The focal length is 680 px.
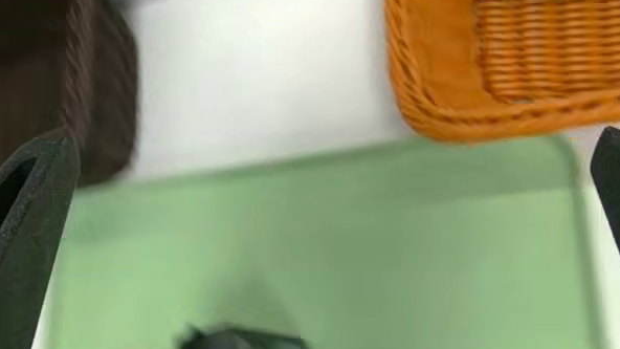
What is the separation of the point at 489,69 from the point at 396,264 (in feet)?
0.44

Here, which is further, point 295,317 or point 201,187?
point 201,187

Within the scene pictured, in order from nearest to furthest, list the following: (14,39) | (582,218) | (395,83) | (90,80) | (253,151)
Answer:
1. (395,83)
2. (582,218)
3. (90,80)
4. (253,151)
5. (14,39)

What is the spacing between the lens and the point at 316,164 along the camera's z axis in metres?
0.46

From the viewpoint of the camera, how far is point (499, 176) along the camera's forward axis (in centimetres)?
41.4

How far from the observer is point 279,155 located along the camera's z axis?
0.48 meters

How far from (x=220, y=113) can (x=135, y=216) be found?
0.333 feet

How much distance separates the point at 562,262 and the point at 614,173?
11.54 inches

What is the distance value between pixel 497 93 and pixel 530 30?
0.146 feet

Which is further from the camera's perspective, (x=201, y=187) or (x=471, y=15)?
(x=201, y=187)

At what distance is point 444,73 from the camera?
15.48 inches

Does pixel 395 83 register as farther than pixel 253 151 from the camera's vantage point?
No

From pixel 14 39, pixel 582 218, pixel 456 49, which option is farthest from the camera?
pixel 14 39

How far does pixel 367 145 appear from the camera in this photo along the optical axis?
0.45 meters

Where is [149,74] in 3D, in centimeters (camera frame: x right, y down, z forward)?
(-13.2, -8.2, 55.3)

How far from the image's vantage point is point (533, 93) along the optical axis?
41.3cm

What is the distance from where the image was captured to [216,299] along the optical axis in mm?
466

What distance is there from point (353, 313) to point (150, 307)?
6.10 inches

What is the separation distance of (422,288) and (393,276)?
20 mm

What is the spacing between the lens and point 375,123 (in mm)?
459

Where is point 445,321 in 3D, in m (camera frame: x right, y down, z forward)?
(0.079, 0.086, 0.402)

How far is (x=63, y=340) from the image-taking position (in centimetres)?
50.8

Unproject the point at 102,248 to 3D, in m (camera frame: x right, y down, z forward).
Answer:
(-0.161, 0.058, 0.517)
